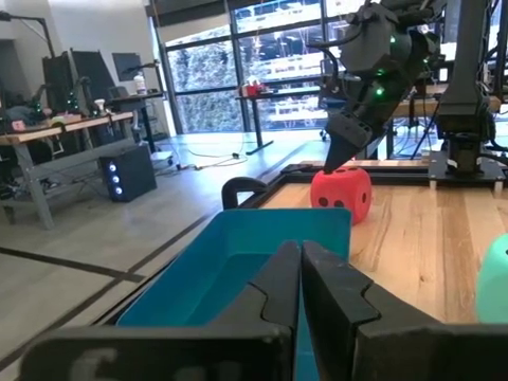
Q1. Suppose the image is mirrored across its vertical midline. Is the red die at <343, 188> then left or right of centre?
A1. left

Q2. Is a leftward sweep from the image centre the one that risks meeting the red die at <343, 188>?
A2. no

